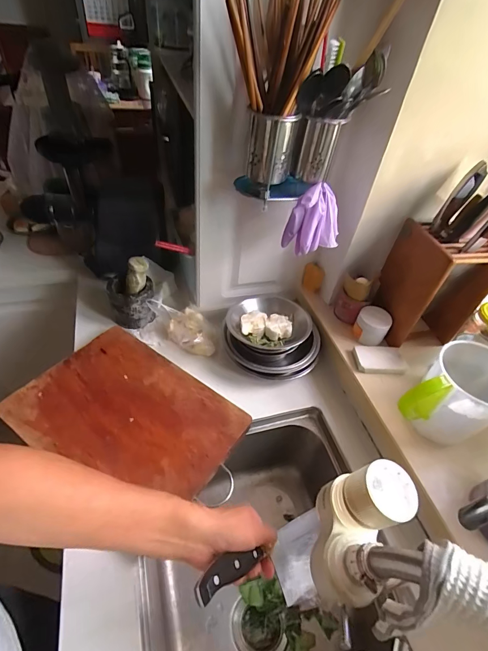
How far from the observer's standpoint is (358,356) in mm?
701

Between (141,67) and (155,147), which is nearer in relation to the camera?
(155,147)

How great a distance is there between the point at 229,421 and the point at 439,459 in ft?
1.227

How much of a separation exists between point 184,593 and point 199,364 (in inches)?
17.37

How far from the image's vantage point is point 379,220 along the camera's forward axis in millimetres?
703

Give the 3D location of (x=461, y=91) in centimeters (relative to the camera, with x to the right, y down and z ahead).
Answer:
(35.3, -38.1, 55.9)

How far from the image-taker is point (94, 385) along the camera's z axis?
67.3 centimetres

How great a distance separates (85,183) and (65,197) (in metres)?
0.058

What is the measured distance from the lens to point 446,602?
245mm

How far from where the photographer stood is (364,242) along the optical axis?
731 millimetres

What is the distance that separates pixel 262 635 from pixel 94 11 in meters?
2.596

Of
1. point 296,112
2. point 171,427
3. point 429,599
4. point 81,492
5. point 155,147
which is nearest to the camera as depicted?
point 429,599

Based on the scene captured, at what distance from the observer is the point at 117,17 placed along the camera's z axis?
1.683m

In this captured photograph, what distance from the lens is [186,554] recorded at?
364mm

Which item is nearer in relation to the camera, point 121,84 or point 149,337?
point 149,337

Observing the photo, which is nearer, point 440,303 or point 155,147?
point 440,303

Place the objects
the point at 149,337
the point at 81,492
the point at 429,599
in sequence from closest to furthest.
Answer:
the point at 429,599
the point at 81,492
the point at 149,337

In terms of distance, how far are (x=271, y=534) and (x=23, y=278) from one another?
2.950 ft

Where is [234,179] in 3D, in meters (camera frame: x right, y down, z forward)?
(-0.017, -0.268, 0.629)

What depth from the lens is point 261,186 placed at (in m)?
0.563

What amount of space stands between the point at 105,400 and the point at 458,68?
81.2 cm

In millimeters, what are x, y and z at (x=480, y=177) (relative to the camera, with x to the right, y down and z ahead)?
(413, -258, 599)

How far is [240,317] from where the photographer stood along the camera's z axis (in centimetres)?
76.9
